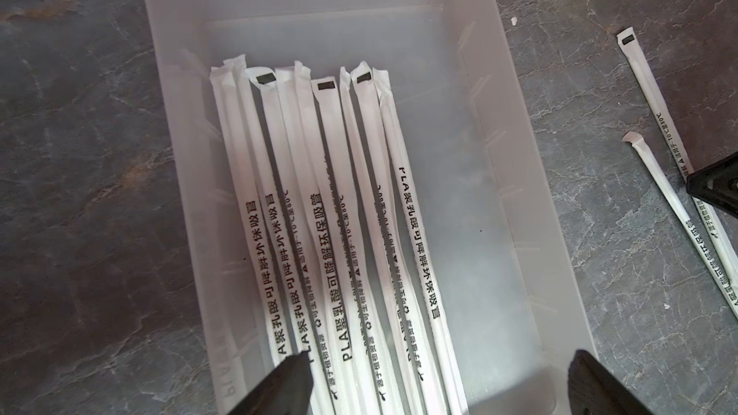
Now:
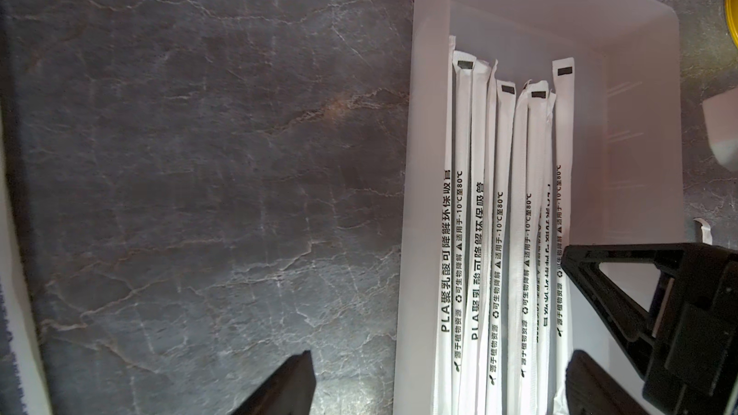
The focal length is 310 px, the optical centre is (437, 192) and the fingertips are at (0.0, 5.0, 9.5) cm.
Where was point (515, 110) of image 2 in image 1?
[341, 104]
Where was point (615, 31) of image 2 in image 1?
out of view
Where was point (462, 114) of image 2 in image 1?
[275, 130]
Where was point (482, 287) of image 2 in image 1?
[343, 302]
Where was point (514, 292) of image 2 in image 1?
[386, 294]
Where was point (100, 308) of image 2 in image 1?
out of view
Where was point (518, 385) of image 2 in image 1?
[418, 391]
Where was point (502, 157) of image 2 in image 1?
[336, 158]
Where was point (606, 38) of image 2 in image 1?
out of view
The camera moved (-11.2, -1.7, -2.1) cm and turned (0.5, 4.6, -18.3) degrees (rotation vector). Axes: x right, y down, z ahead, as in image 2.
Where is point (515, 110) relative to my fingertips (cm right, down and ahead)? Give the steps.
In image 1: (341, 104)
Lens distortion: small
With the camera's turn undone = (341, 104) rotated by (-0.5, -4.6, 18.3) degrees = (347, 75)
Parallax in x = 347 − 515 = -168 px
Pixels from centre = 347 − 437 = -90 px
Depth = (focal length × move right − pixels from centre × move ahead) ÷ parallax = (310 × (-11.2) − (-90) × (-2.1)) ÷ (-168) = (-3472 − 189) ÷ (-168) = -3661 ÷ (-168) = 21.8 cm
Right of the camera ≈ 5.5 cm
Down from the camera ≈ -5.4 cm
Offset = (right, down, depth) − fingertips = (5.5, -5.4, 21.8) − (0.0, 5.0, 9.5) = (5.5, -10.4, 12.3) cm
Would the fingertips close on that exact spot? no
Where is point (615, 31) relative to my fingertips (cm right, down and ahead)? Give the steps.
In image 1: out of view, so can't triangulate
Estimated depth ≈ 23.2 cm
Right of the camera ≈ 13.4 cm
Down from the camera ≈ -11.3 cm
Offset = (right, down, depth) − fingertips = (13.4, -11.3, 23.2) − (0.0, 5.0, 9.5) = (13.4, -16.3, 13.7) cm
Would the fingertips close on that exact spot? no
